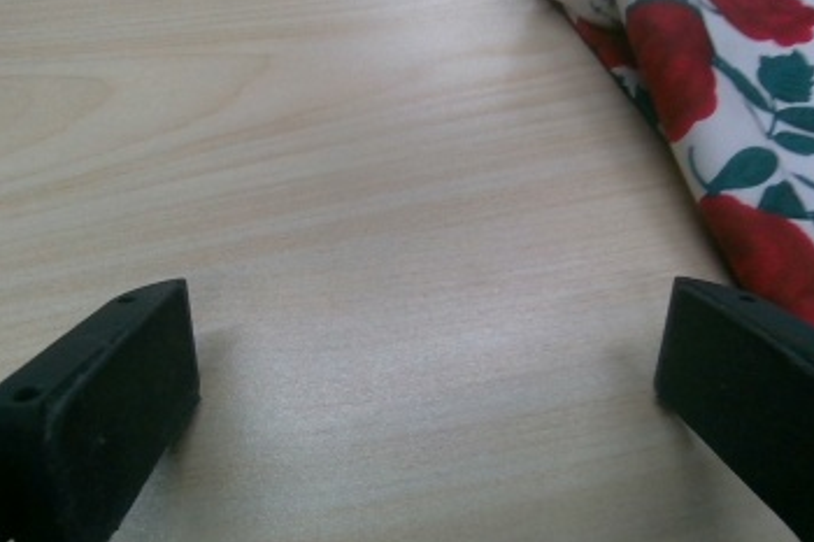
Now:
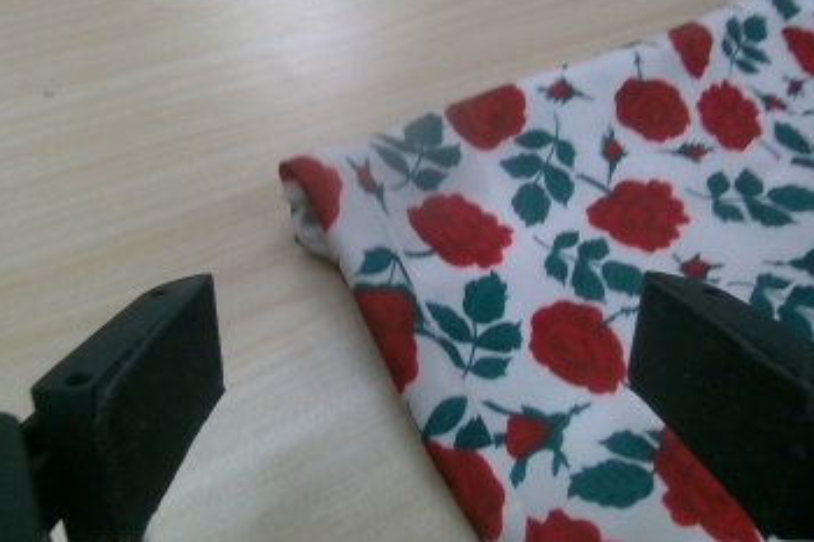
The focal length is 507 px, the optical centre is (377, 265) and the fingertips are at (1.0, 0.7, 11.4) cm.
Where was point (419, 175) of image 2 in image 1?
out of view
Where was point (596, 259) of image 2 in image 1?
out of view
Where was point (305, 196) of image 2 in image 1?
out of view
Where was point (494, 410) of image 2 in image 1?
[809, 186]
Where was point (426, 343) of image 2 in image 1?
[726, 82]
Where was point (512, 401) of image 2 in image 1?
out of view
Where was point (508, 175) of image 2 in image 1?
out of view
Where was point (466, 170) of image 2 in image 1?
out of view
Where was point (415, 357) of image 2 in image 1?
[713, 89]
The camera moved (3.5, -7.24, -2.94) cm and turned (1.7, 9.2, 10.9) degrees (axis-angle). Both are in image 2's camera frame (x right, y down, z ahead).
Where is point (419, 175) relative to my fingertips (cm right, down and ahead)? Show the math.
In image 1: out of view, so can't triangulate
Estimated depth ~ 18.4 cm
Right of the camera = (x - centre x) * depth / focal length = (419 - 377) * 18.4 / 507 = 1.5 cm
Down from the camera = (y - centre y) * depth / focal length = (175 - 265) * 18.4 / 507 = -3.3 cm
From the fingertips = (right, down, depth) - fingertips = (1.5, -3.3, 18.4) - (1.0, 0.7, 11.4) = (0.5, -4.0, 7.0) cm
If I closed now, would that point be between the fingertips? no
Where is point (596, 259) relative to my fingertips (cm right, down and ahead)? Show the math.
In image 1: out of view, so can't triangulate
Estimated depth ~ 18.2 cm
Right of the camera = (x - centre x) * depth / focal length = (596 - 377) * 18.2 / 507 = 7.9 cm
Down from the camera = (y - centre y) * depth / focal length = (259 - 265) * 18.2 / 507 = -0.2 cm
From the fingertips = (right, down, depth) - fingertips = (7.9, -0.2, 18.2) - (1.0, 0.7, 11.4) = (6.9, -0.9, 6.8) cm
If I closed now, would that point be between the fingertips? no
